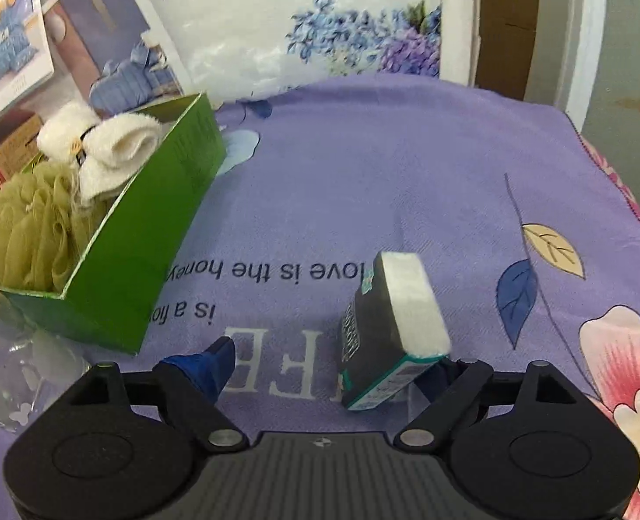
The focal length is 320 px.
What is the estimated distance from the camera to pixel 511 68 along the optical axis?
992 millimetres

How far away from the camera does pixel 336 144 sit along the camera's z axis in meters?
0.27

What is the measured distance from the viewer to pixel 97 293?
143 millimetres

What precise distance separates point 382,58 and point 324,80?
0.07m

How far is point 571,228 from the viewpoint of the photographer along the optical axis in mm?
184

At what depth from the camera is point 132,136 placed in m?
0.16

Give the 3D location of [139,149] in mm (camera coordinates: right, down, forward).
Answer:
(-109, -67, 167)

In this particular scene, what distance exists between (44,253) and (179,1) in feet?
0.98

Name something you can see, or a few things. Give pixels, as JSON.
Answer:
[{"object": "tissue pack", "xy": [388, 324]}]

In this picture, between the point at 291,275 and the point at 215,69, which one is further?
the point at 215,69

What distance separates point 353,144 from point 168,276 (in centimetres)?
18.2

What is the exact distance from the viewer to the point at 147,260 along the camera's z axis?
187 mm

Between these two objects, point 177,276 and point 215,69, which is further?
point 215,69

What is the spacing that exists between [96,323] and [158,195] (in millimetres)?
94

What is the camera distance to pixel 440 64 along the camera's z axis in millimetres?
298

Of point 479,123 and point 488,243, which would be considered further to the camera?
point 479,123

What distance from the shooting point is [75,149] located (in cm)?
18.5

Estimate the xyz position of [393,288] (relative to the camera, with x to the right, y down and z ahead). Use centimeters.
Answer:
(2.3, 0.9, 10.0)
